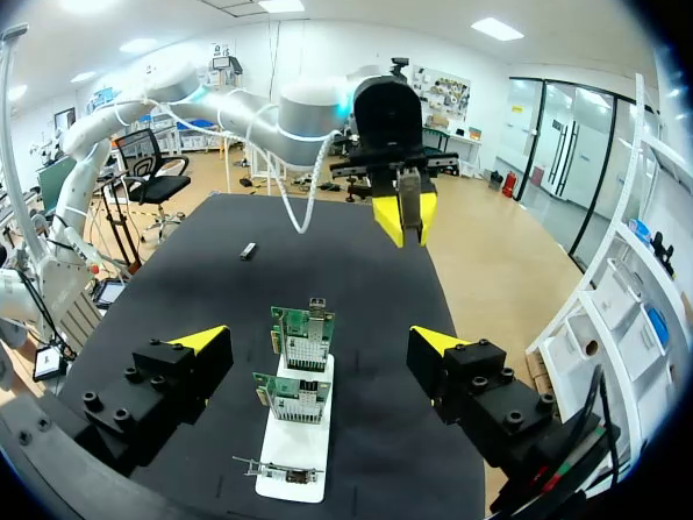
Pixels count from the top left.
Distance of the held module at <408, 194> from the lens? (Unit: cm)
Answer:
Around 15.7 centimetres.
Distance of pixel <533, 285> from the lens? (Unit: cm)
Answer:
Around 168.1 centimetres.
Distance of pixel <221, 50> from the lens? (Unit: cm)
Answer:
Around 236.4 centimetres.
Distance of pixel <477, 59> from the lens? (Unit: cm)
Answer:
Around 256.0 centimetres.
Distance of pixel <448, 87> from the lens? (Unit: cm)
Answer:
Around 291.7 centimetres.
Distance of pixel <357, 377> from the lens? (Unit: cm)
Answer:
Around 33.3 centimetres.
